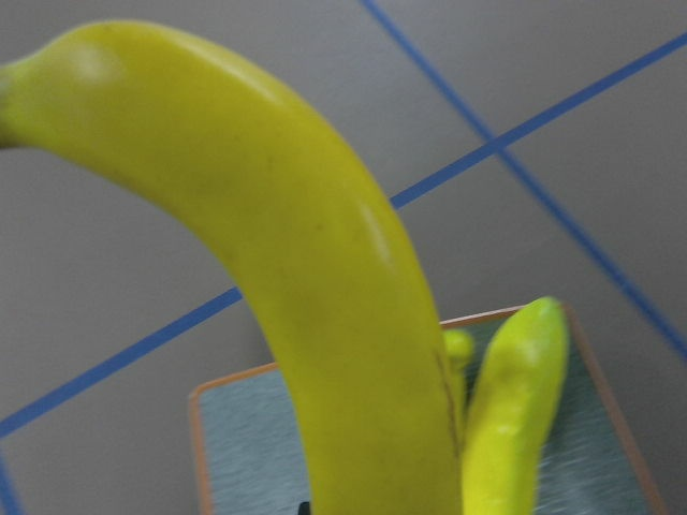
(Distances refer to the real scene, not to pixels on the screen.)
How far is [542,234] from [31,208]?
36.9cm

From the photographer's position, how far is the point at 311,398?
0.369 ft

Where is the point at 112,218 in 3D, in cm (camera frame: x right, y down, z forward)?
(-16.6, -3.0, 35.7)

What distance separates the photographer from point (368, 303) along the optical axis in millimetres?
104

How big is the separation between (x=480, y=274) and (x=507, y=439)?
132 millimetres

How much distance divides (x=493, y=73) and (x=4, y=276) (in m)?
0.399

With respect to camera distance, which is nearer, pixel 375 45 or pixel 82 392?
pixel 82 392

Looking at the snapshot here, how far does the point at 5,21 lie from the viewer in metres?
0.420

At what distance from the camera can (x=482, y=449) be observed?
24.6cm

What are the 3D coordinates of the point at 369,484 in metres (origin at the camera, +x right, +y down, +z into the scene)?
(0.006, 0.050, 0.111)

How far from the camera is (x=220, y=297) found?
33.8 cm

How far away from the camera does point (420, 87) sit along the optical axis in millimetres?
405

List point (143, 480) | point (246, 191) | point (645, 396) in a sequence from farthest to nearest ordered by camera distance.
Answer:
point (645, 396) > point (143, 480) > point (246, 191)

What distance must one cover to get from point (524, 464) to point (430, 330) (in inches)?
6.41

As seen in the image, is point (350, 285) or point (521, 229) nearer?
point (350, 285)

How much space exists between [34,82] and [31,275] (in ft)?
0.923

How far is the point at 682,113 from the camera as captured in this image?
40.2 cm

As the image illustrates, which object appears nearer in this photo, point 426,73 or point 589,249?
point 589,249

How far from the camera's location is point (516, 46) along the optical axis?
1.391ft

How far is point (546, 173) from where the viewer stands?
379 millimetres

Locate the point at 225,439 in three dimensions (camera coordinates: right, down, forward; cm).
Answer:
(-5.9, 9.0, 25.0)

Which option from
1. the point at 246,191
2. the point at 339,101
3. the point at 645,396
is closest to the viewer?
the point at 246,191

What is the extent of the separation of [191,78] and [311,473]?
3.67 inches
